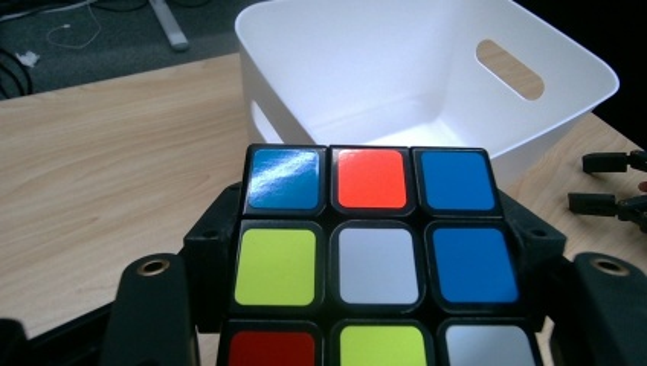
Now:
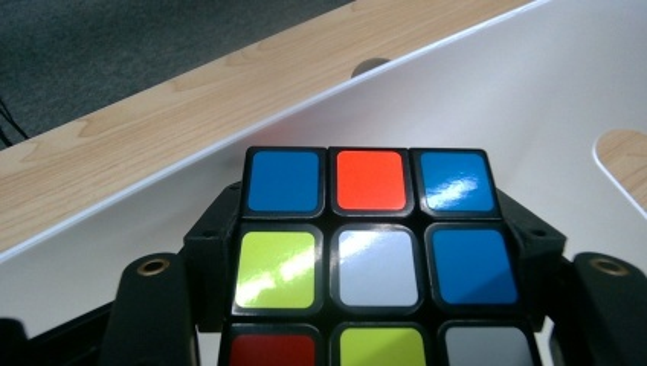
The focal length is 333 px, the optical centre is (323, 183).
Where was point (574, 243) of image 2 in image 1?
[478, 112]
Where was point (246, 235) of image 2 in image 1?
moved
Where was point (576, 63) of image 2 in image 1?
[461, 15]
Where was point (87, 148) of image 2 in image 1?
[207, 73]
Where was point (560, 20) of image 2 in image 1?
out of view
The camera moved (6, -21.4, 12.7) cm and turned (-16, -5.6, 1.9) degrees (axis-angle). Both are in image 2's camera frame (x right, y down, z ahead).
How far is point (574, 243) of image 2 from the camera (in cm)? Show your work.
Same point in image 1: (478, 112)
Lens distortion: small
Corrected for the turn = (478, 112) rotated by (16, 5.6, -1.9) degrees = (536, -9)
Disparity in y = -9 − 243 = -252 px
Pixels from centre = -9 − 183 = -192 px
Depth = (focal length × move down − pixels from centre × move ahead) ÷ disparity = (333 × (-21.4) − (-192) × 12.7) ÷ (-252) = (-7126.2 − (-2438.4)) ÷ (-252) = -4687.8 ÷ (-252) = 18.6 cm
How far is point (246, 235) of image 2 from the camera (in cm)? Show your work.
Same point in image 1: it moved, so can't triangulate
Depth ≈ 7.2 cm
